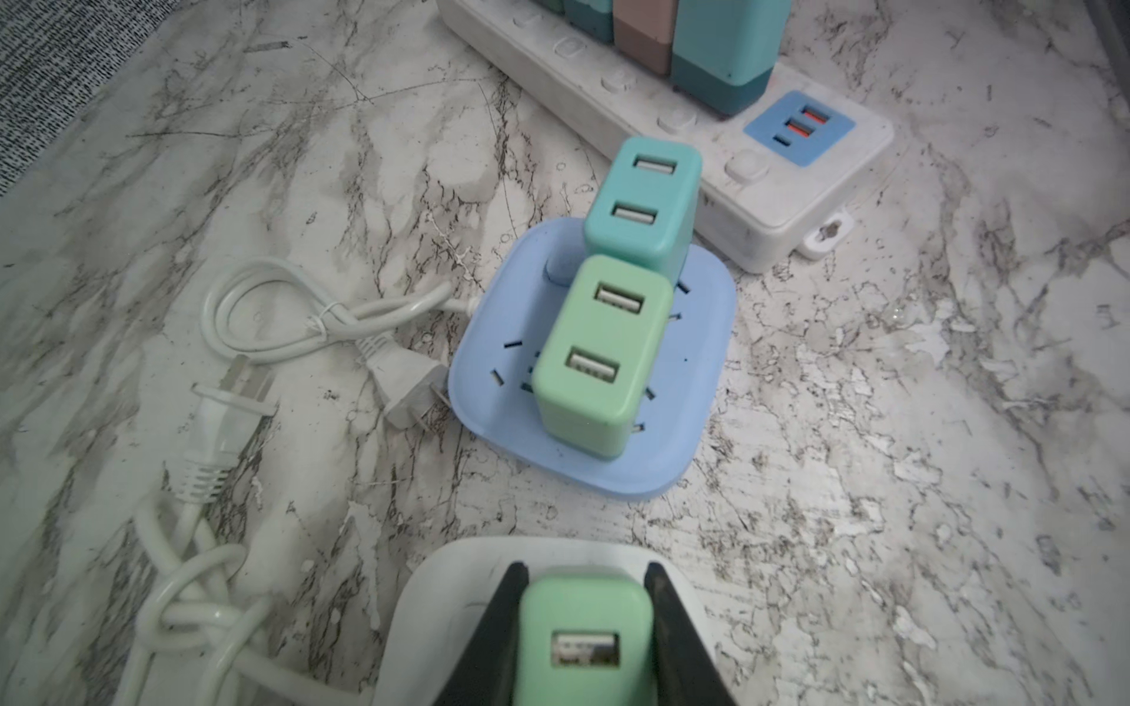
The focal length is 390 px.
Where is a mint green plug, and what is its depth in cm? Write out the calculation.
Position in the image: (602, 346)
Opposite edges: (549, 337), (650, 371)
Size in pixels = √((650 - 549)² + (371 - 337)²) = 107 px
True size ≈ 2.3 cm
Depth = focal length × true size / size in pixels = 390 × 2.3 / 107 = 8.4 cm
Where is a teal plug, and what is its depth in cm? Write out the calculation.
Position in the image: (641, 216)
Opposite edges: (626, 261), (672, 142)
Size in pixels = √((672 - 626)² + (261 - 142)²) = 128 px
True size ≈ 3.5 cm
Depth = focal length × true size / size in pixels = 390 × 3.5 / 128 = 10.7 cm
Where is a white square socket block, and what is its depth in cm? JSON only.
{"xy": [771, 204], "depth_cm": 14.5}
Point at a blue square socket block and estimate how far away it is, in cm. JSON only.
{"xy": [515, 315], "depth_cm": 12.6}
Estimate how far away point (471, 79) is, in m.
0.227
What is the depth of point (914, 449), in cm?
13.6
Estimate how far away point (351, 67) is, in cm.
24.1
